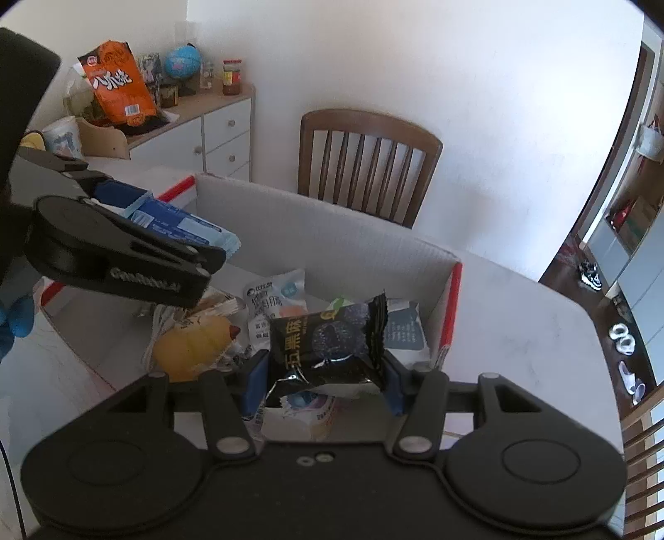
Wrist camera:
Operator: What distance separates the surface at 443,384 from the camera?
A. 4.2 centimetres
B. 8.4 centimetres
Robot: B
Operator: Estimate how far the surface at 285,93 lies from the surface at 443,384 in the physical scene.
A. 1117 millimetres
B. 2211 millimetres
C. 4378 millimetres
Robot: A
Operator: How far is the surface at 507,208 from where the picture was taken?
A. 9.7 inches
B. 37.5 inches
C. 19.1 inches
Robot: B
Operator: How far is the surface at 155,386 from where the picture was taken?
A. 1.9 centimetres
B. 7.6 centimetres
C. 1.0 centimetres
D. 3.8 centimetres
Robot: B
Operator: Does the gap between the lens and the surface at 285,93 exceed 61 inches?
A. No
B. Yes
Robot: A
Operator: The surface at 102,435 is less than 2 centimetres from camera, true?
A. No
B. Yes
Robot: A
